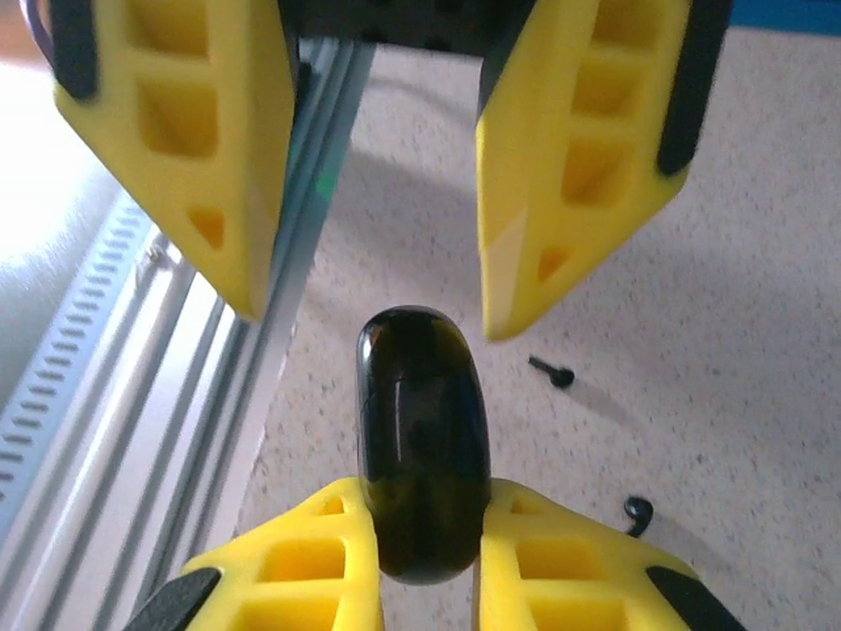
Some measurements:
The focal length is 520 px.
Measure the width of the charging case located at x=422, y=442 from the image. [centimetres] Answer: 2.0 cm
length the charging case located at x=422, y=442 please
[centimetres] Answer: 4.5 cm
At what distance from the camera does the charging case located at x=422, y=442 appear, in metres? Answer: 0.077 m
